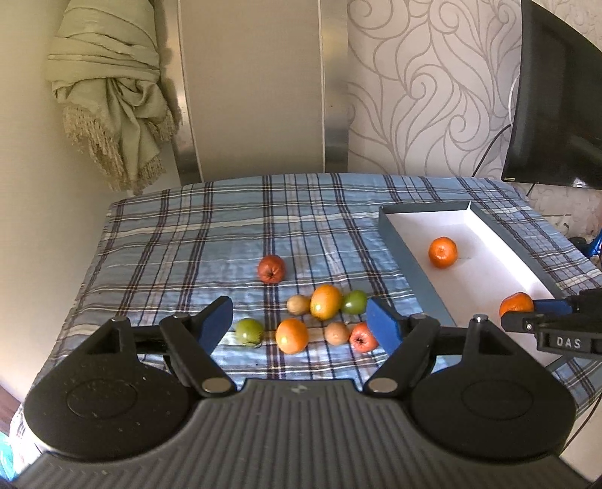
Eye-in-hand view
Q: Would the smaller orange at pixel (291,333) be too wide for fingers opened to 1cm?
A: Yes.
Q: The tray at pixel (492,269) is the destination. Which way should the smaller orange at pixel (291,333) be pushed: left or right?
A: Right.
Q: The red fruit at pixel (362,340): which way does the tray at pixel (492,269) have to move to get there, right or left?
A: Left.
